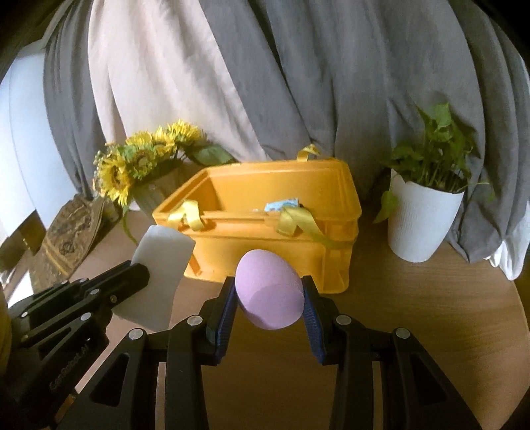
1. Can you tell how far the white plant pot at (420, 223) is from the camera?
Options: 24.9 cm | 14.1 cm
24.9 cm
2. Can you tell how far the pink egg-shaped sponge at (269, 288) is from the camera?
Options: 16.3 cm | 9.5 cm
9.5 cm
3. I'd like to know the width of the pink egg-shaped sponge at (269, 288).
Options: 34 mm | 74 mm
34 mm
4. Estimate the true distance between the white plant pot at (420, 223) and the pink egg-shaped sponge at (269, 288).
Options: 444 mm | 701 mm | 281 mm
281 mm
